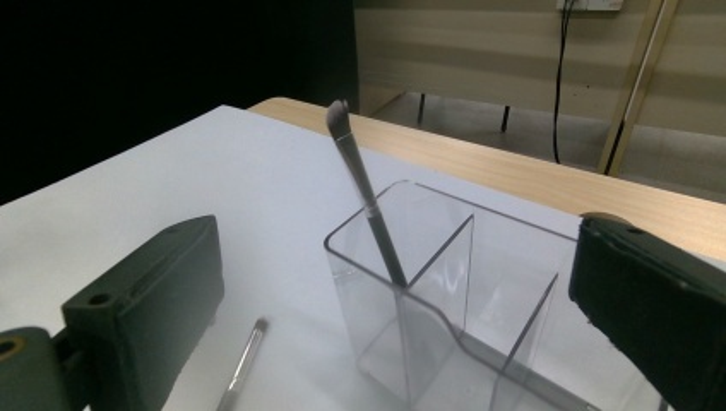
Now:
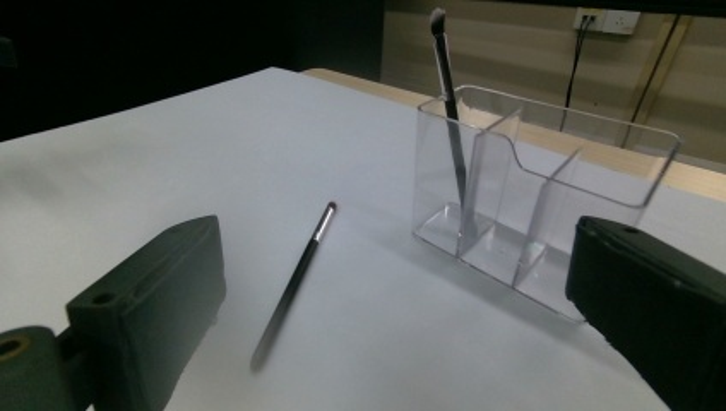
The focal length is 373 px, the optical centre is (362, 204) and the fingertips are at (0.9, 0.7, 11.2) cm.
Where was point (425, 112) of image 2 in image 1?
[335, 252]
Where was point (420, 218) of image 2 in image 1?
[362, 344]
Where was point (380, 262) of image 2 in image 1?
out of view
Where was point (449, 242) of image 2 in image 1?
[399, 382]
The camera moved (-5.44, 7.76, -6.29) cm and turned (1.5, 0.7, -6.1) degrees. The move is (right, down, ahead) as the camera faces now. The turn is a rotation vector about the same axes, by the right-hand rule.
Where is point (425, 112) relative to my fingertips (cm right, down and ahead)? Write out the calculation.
Same point in image 1: (335, 252)
Lens distortion: small
Corrected for the turn = (335, 252) rotated by (-1.5, -0.7, 6.1) degrees = (325, 259)
Shift in y = 259 − 112 = 147 px
Pixels from centre = 259 − 204 = 55 px
Depth = (focal length × move down − pixels from centre × move ahead) / shift = (373 × 7.76 − 55 × (-6.29)) / 147 = (2894.48 − (-345.95)) / 147 = 3240.43 / 147 = 22.0 cm
Right of the camera = (x − centre x) × depth / focal length = (425 − 362) × 22.0 / 373 = 3.7 cm
Down from the camera = (y − centre y) × depth / focal length = (112 − 204) × 22.0 / 373 = -5.4 cm
Offset = (right, down, depth) − fingertips = (3.7, -5.4, 22.0) − (0.9, 0.7, 11.2) = (2.8, -6.1, 10.8) cm
If I closed now, would that point be between the fingertips? no
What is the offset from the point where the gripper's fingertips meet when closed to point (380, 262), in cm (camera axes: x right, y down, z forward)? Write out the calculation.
Same point in image 1: out of view, so can't triangulate
Depth ≈ 26.2 cm
Right of the camera = (x − centre x) × depth / focal length = (380 − 362) × 26.2 / 373 = 1.3 cm
Down from the camera = (y − centre y) × depth / focal length = (262 − 204) × 26.2 / 373 = 4.1 cm
Offset = (right, down, depth) − fingertips = (1.3, 4.1, 26.2) − (0.9, 0.7, 11.2) = (0.4, 3.4, 15.0) cm
If I closed now, would that point be between the fingertips? no
